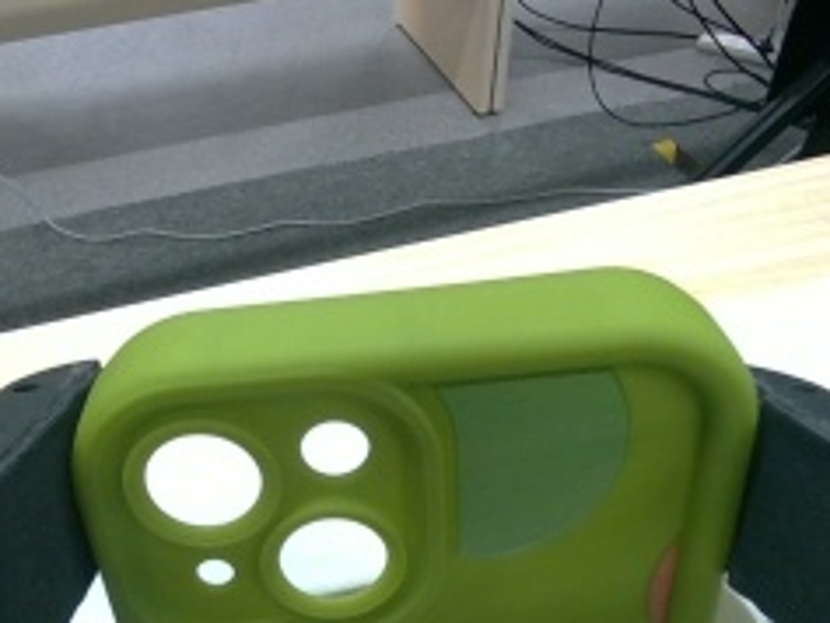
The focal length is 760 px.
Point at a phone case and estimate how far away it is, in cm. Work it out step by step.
Position in the image: (411, 481)
Edge pixels: (85, 519), (733, 519)
Apparent span = 733 - 85 = 648 px
Actual span: about 6.8 cm
Distance from the camera = focal length * actual span / apparent span = 760 * 6.8 / 648 = 8.0 cm
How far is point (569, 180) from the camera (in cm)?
151.7
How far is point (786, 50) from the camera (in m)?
1.248
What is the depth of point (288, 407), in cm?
7.3
